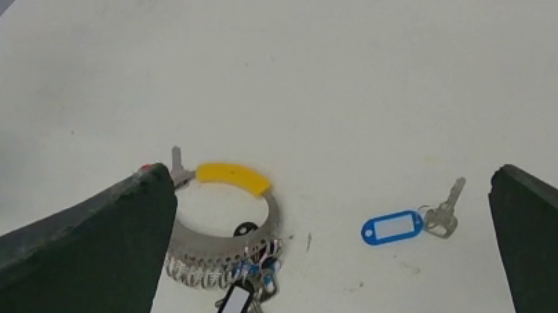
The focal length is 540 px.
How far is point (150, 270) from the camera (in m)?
0.130
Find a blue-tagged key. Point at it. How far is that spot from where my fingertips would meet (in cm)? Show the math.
Where the fingertips would meet: pixel (333, 176), depth ≈ 14.9 cm
Blue-tagged key: pixel (405, 225), depth ≈ 41.1 cm
Ahead = object depth - fingertip depth = 41.1 - 14.9 = 26.2 cm
Right of the fingertips ≈ 5.3 cm
Down from the fingertips ≈ 6.8 cm
Straight-line distance = √(ahead² + right² + down²) = √(26.2² + 5.3² + 6.8²) = 27.6 cm
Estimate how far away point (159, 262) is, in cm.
13.6
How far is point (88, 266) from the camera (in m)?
0.097
